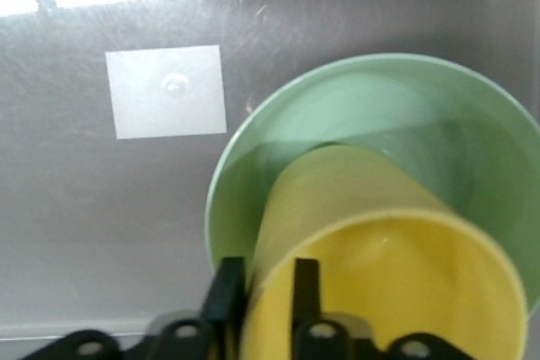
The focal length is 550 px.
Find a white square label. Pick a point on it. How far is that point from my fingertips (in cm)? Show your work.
Where the fingertips would meet: pixel (267, 313), depth ≈ 16.4 cm
White square label: pixel (166, 91), depth ≈ 21.8 cm
Ahead = object depth - fingertip depth = 21.8 - 16.4 = 5.4 cm
Right of the fingertips ≈ -4.4 cm
Down from the fingertips ≈ -6.8 cm
Total distance = sqrt(ahead^2 + right^2 + down^2) = sqrt(5.4^2 + (-4.4)^2 + (-6.8)^2) = 9.7 cm
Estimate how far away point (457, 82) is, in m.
0.186
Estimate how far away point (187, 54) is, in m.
0.215
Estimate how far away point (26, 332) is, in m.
0.242
